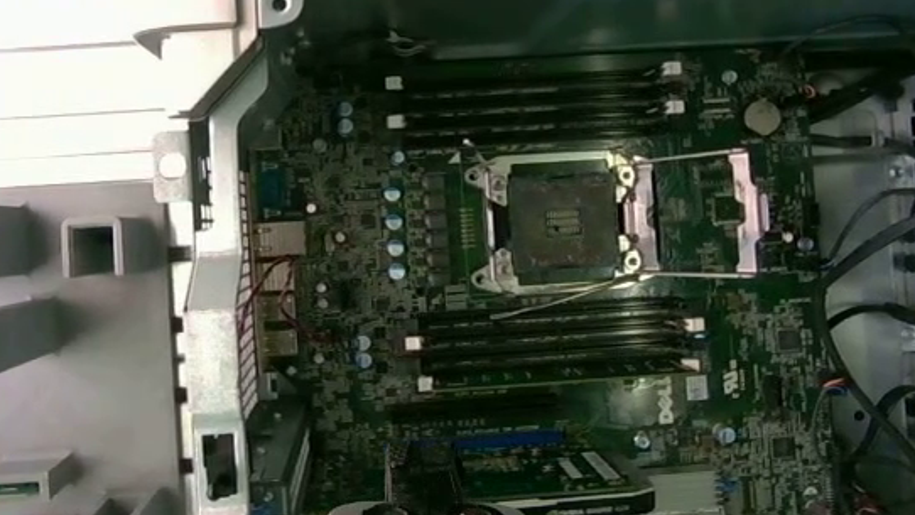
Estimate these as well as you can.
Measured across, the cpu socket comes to 0.09m.
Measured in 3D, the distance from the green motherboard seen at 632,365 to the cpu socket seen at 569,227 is 0.08m.
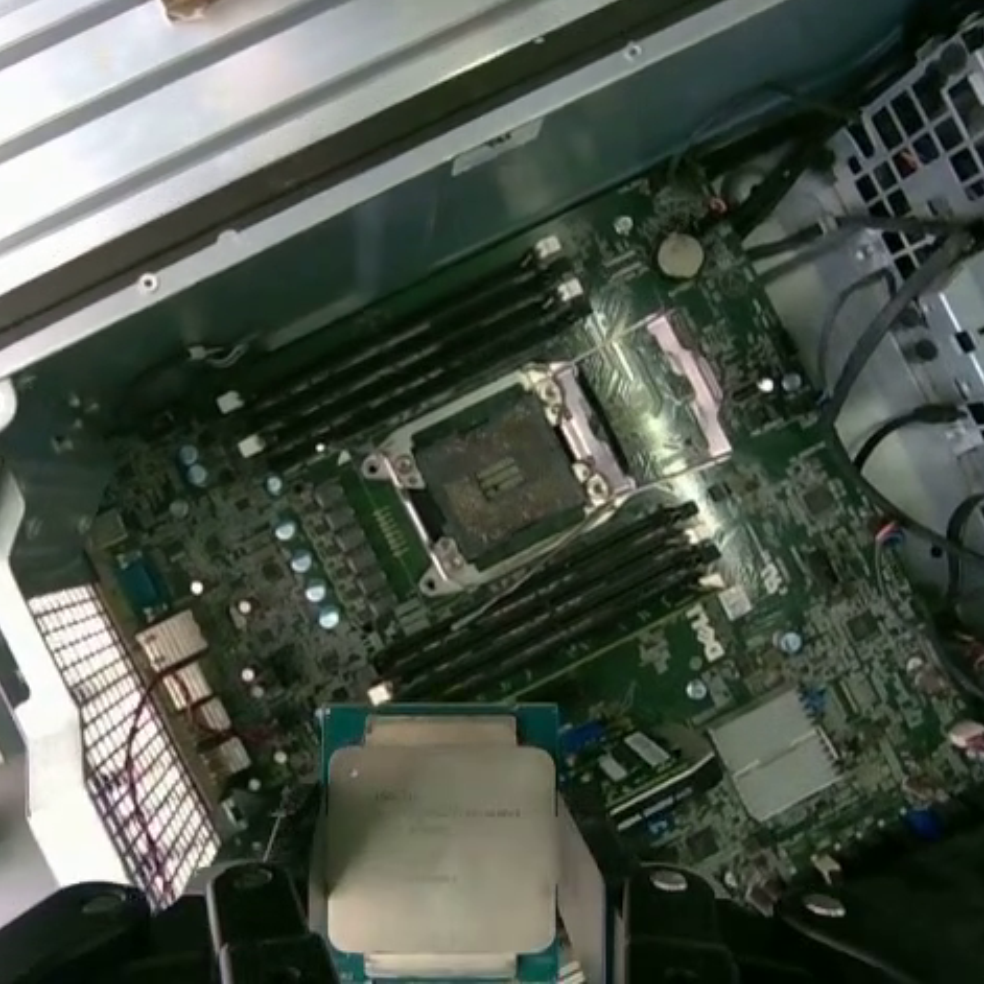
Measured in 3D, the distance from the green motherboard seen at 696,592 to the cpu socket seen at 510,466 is 0.09m.
